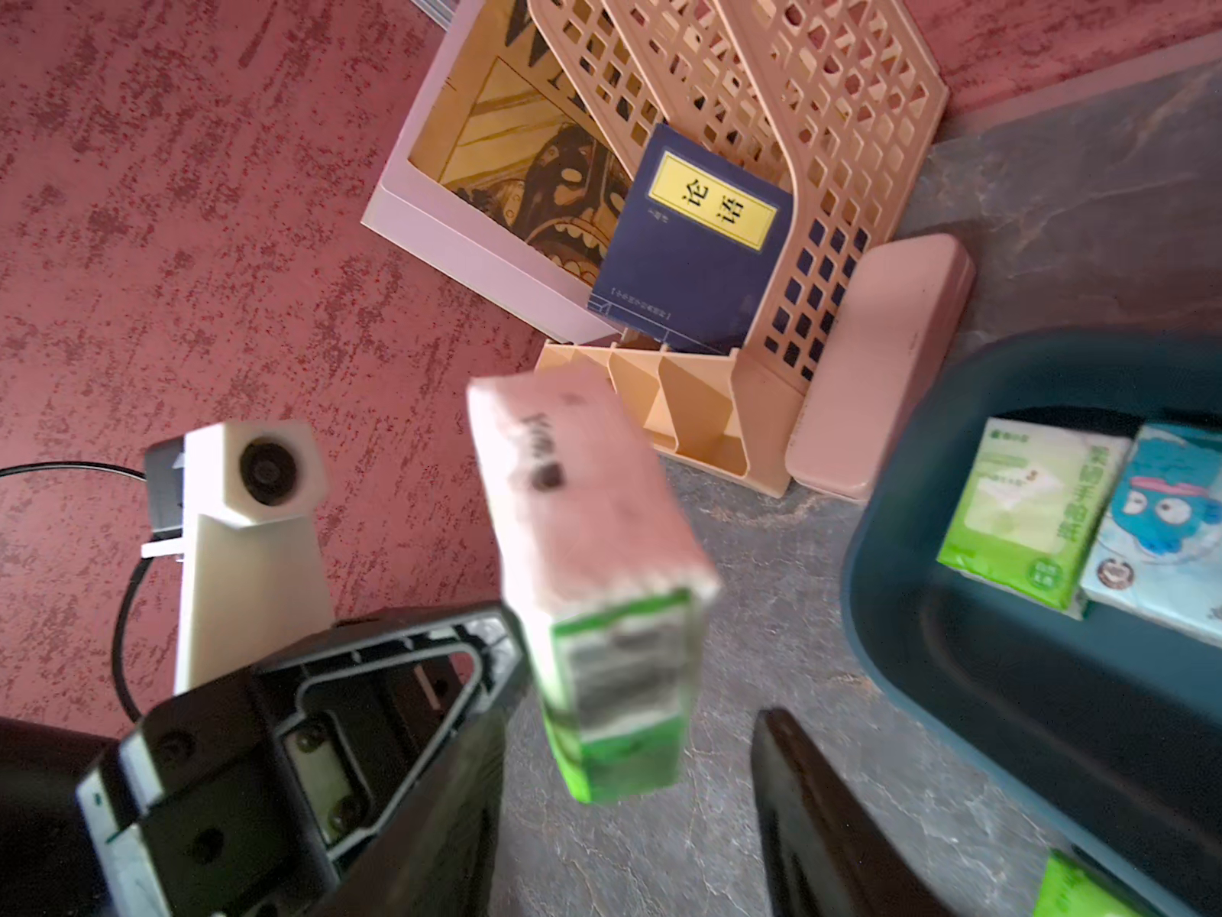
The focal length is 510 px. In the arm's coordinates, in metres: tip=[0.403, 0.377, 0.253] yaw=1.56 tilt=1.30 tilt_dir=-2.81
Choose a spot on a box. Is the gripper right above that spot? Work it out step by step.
Box: pixel (888, 556)
Going straight down, the gripper lands at: (622, 742)
Gap right in the picture: about -0.013 m, after correcting for the viewing angle (in raw pixels, the point is right of the landing spot)
Gap up in the picture: about 0.104 m
Picture right, in the arm's axes = (cos(yaw), sin(yaw)) = (cos(1.56), sin(1.56)) = (0.011, 1.000)
Picture up, in the arm's axes = (-sin(yaw), cos(yaw)) = (-1.000, 0.011)
Move = gap right * picture right + gap up * picture up = -0.013 * (0.011, 1.000) + 0.104 * (-1.000, 0.011) = (-0.104, -0.012) m
Goal = tip + move = (0.403, 0.377) + (-0.104, -0.012) = (0.299, 0.365) m
Length of the move = sqrt((-0.104)^2 + (-0.012)^2) = 0.105 m
Lined up (within 0.02 m)? 0.105 >= 0.02, so no
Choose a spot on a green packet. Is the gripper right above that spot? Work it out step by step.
Green packet: pixel (596, 571)
Going straight down, the gripper lands at: (622, 742)
Gap right in the picture: about 0.030 m, after correcting for the viewing angle (in raw pixels, the point is left of the landing spot)
Gap up in the picture: about 0.012 m
Picture right, in the arm's axes = (cos(yaw), sin(yaw)) = (cos(1.56), sin(1.56)) = (0.011, 1.000)
Picture up, in the arm's axes = (-sin(yaw), cos(yaw)) = (-1.000, 0.011)
Move = gap right * picture right + gap up * picture up = 0.030 * (0.011, 1.000) + 0.012 * (-1.000, 0.011) = (-0.012, 0.030) m
Goal = tip + move = (0.403, 0.377) + (-0.012, 0.030) = (0.391, 0.407) m
Length of the move = sqrt((-0.012)^2 + 0.030^2) = 0.032 m
Lined up (within 0.02 m)? 0.032 >= 0.02, so no
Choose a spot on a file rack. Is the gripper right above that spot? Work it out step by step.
File rack: pixel (809, 118)
Going straight down, the gripper lands at: (622, 742)
Gap right in the picture: about 0.054 m
Gap up in the picture: about 0.339 m
Picture right, in the arm's axes = (cos(yaw), sin(yaw)) = (cos(1.56), sin(1.56)) = (0.011, 1.000)
Picture up, in the arm's axes = (-sin(yaw), cos(yaw)) = (-1.000, 0.011)
Move = gap right * picture right + gap up * picture up = 0.054 * (0.011, 1.000) + 0.339 * (-1.000, 0.011) = (-0.338, 0.058) m
Goal = tip + move = (0.403, 0.377) + (-0.338, 0.058) = (0.065, 0.435) m
Length of the move = sqrt((-0.338)^2 + 0.058^2) = 0.343 m
Lined up (within 0.02 m)? 0.343 >= 0.02, so no
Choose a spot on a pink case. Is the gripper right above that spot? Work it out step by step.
Pink case: pixel (879, 358)
Going straight down, the gripper lands at: (622, 742)
Gap right in the picture: about 0.016 m
Gap up in the picture: about 0.224 m
Picture right, in the arm's axes = (cos(yaw), sin(yaw)) = (cos(1.56), sin(1.56)) = (0.011, 1.000)
Picture up, in the arm's axes = (-sin(yaw), cos(yaw)) = (-1.000, 0.011)
Move = gap right * picture right + gap up * picture up = 0.016 * (0.011, 1.000) + 0.224 * (-1.000, 0.011) = (-0.224, 0.018) m
Goal = tip + move = (0.403, 0.377) + (-0.224, 0.018) = (0.179, 0.395) m
Length of the move = sqrt((-0.224)^2 + 0.018^2) = 0.225 m
Lined up (within 0.02 m)? 0.225 >= 0.02, so no
